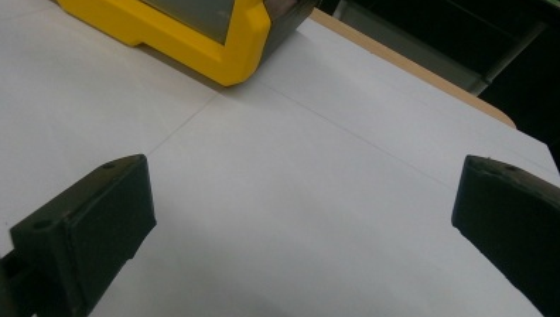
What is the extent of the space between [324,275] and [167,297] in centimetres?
6.7

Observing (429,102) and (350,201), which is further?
(429,102)

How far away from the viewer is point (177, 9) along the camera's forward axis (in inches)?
6.99

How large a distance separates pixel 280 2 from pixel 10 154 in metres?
0.15

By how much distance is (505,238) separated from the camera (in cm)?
7.6

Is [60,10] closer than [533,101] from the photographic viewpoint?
Yes

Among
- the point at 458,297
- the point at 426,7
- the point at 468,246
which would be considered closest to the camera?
the point at 458,297

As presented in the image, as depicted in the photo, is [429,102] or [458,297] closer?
[458,297]

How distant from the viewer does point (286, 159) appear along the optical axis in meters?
0.18

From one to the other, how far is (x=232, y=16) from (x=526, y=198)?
0.14 metres

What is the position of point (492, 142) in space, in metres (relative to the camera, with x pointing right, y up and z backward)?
(0.194, 0.015, -0.279)

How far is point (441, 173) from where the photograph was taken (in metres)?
0.22

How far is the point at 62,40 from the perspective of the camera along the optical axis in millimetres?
177

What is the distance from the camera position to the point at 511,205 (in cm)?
7.4

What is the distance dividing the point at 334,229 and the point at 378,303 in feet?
0.12

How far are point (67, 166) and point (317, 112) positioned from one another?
0.15 meters

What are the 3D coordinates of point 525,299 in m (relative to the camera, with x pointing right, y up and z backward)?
(0.136, -0.078, -0.171)

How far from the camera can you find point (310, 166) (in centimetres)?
18.1

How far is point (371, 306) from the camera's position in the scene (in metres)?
0.14

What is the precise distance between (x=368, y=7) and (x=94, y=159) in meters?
1.54

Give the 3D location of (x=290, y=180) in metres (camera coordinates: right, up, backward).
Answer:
(0.006, -0.012, -0.169)

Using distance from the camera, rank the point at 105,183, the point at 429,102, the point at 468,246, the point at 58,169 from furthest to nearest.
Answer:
1. the point at 429,102
2. the point at 468,246
3. the point at 58,169
4. the point at 105,183

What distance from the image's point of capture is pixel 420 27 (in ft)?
4.58
